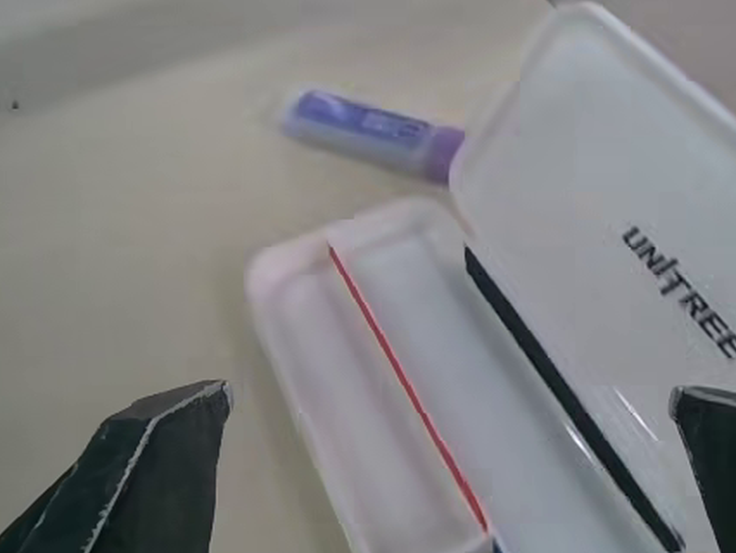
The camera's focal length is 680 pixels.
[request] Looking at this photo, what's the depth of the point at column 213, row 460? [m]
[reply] 0.093 metres.
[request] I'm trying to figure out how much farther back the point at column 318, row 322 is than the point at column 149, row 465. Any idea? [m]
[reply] 0.186 metres.
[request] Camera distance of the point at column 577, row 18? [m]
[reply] 0.229 metres.
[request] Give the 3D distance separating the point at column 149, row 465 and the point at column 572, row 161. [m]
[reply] 0.190 metres.
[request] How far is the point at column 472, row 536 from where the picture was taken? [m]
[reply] 0.203 metres.
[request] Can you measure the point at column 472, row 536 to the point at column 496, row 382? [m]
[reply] 0.054 metres.
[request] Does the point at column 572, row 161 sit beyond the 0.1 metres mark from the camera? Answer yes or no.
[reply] Yes.
